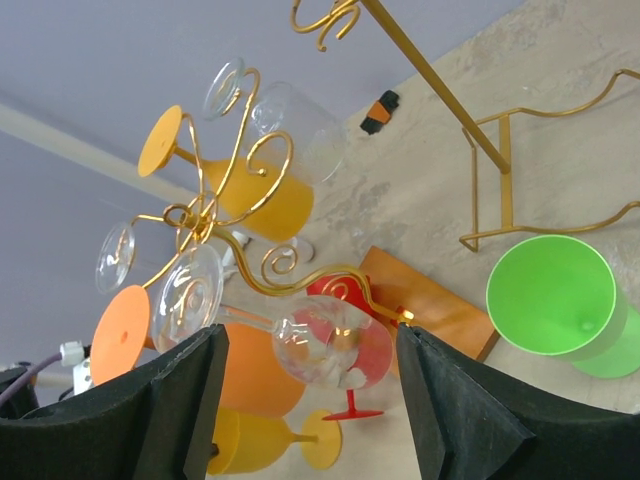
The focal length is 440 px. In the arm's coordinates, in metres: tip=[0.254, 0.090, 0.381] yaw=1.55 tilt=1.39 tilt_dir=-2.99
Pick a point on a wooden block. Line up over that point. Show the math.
Wooden block: at (449, 317)
Where the gripper would land: (600, 419)
Gap right in the picture ≈ -0.115 m
Gap up in the picture ≈ 0.118 m
Picture right, in the arm's axes = (cos(yaw), sin(yaw)) = (cos(1.55), sin(1.55)) = (0.021, 1.000)
Picture up, in the arm's axes = (-sin(yaw), cos(yaw)) = (-1.000, 0.021)
Move = gap right × picture right + gap up × picture up = -0.115 × (0.021, 1.000) + 0.118 × (-1.000, 0.021) = (-0.120, -0.113) m
Goal = tip + move = (0.254, 0.090) + (-0.120, -0.113) = (0.134, -0.023) m
Length of the move = √((-0.120)² + (-0.113)²) = 0.165 m
Lined up already (within 0.02 m)? 0.165 ≥ 0.02, so no
